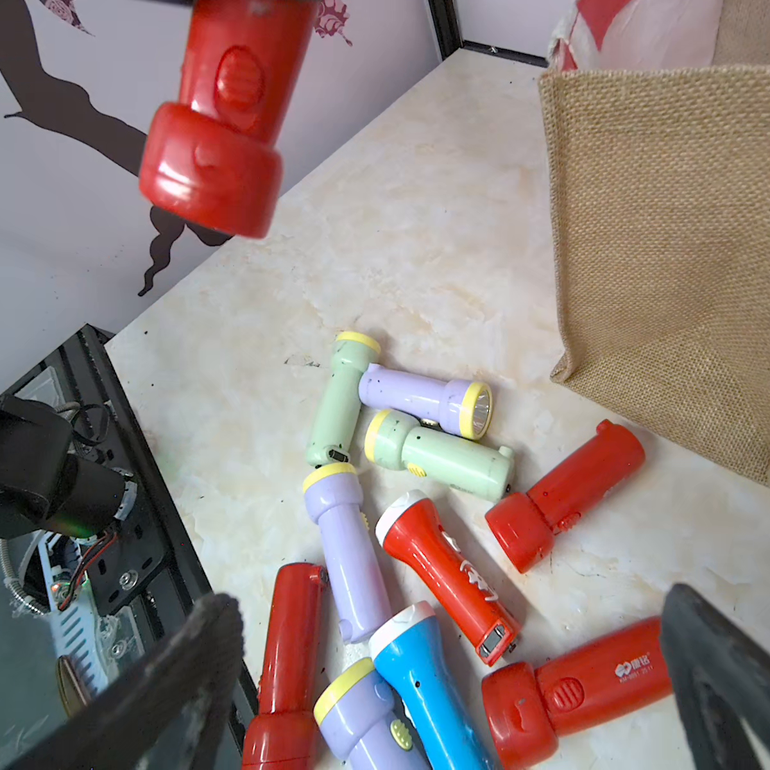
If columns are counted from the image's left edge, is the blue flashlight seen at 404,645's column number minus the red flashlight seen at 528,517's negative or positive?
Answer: negative
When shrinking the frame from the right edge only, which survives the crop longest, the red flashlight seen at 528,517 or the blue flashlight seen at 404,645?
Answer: the blue flashlight
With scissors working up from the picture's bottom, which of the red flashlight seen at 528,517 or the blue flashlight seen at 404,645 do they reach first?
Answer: the blue flashlight
